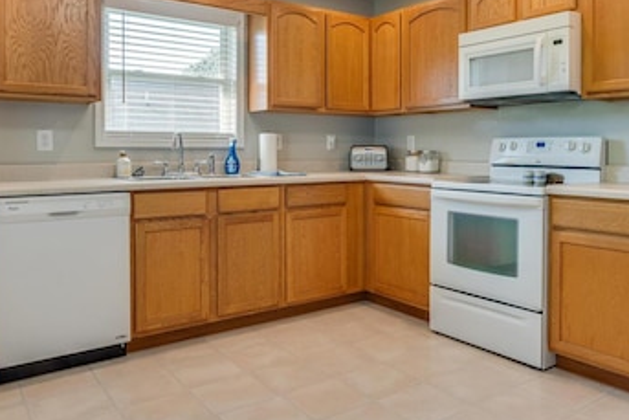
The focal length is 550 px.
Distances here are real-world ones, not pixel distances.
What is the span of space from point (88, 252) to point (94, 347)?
478 millimetres

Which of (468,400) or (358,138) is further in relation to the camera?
(358,138)

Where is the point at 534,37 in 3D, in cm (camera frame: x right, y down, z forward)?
(119, -93, 279)

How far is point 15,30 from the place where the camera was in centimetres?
285

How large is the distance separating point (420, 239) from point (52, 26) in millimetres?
2395

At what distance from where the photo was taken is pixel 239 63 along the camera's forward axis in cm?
392

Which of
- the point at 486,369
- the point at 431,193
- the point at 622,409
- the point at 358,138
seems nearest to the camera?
the point at 622,409

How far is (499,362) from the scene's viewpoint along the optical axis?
284 cm

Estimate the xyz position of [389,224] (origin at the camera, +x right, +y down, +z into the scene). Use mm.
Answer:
(514, 87, 3686)

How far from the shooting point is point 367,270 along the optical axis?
390cm

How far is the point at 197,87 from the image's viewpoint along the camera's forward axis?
3.80 m

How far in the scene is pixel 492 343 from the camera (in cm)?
293

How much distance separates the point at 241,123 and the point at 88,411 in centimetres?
211

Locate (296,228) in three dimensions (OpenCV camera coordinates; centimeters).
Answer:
(-10, 10, 359)

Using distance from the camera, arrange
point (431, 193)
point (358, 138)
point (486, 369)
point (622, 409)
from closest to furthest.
point (622, 409) → point (486, 369) → point (431, 193) → point (358, 138)

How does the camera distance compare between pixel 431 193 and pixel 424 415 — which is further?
pixel 431 193

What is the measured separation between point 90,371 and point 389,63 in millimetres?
2706

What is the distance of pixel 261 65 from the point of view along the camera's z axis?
12.5ft

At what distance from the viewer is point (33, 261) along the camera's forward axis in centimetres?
276

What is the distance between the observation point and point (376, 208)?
3.78 m

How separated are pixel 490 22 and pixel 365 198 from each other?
1.44m

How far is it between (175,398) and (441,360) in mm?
1287

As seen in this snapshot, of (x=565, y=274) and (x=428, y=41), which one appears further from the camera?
(x=428, y=41)
